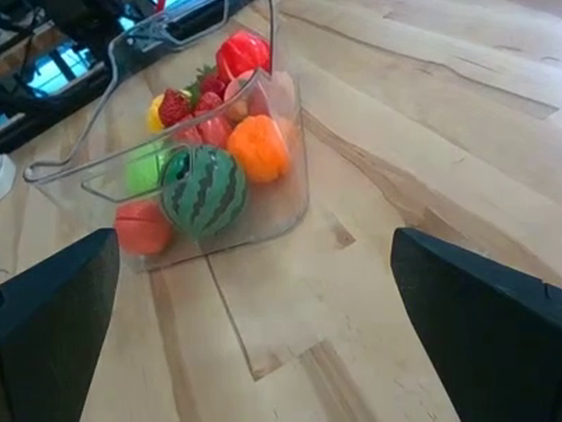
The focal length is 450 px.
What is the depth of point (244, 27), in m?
0.64
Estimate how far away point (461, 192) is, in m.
0.26
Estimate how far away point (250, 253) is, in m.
0.30
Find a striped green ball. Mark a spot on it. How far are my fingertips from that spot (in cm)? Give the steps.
Where the fingertips would meet: at (270, 249), depth ~ 10.9 cm
Striped green ball: at (204, 190), depth ~ 28.7 cm
Forward = object depth - fingertip depth = 28.7 - 10.9 = 17.8 cm
Right of the fingertips ~ -2.4 cm
Down from the fingertips ~ -0.7 cm
Straight-line distance = sqrt(forward**2 + right**2 + down**2) = sqrt(17.8**2 + (-2.4)**2 + (-0.7)**2) = 18.0 cm
